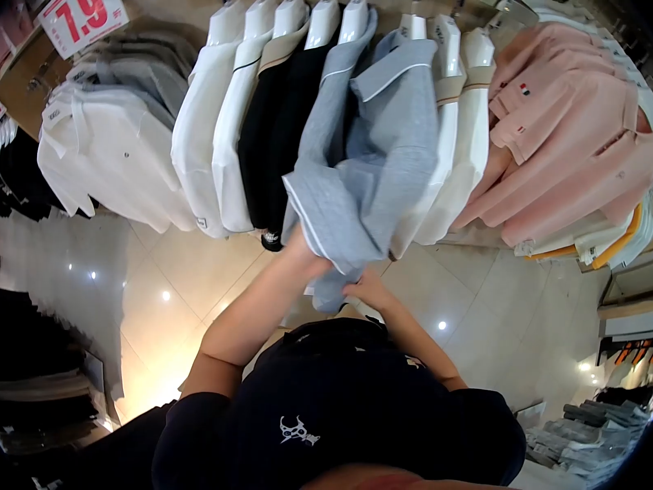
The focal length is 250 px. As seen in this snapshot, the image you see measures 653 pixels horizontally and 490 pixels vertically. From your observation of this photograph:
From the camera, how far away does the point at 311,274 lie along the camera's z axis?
295 millimetres

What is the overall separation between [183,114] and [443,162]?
0.375m

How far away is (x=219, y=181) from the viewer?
357 millimetres

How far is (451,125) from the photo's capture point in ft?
0.942

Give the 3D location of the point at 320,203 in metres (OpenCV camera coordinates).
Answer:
(-0.006, -0.042, 0.250)

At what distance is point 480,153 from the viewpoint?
29.1 centimetres

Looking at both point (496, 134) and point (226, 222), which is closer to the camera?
point (496, 134)

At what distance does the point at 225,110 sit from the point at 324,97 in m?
0.135

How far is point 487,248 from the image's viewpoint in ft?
4.589

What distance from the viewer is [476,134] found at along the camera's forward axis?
11.11 inches

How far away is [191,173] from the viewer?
0.336 meters

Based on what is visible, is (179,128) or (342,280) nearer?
(179,128)

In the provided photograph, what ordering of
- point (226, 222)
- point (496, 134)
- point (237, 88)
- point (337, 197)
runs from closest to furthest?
point (337, 197) → point (237, 88) → point (496, 134) → point (226, 222)

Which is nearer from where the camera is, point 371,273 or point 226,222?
point 371,273

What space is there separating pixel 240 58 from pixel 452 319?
160.8 cm

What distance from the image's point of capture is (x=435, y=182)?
336 millimetres

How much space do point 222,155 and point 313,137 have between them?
0.133 meters

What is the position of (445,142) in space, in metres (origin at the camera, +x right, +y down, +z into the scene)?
(0.166, -0.138, 0.298)

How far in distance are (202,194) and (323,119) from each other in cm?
24.5

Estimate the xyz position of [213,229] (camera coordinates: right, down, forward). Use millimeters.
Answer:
(-240, -31, 496)

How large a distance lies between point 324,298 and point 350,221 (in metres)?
0.287

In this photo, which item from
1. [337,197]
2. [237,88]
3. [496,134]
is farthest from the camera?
[496,134]

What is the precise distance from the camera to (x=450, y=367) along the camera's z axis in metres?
0.367
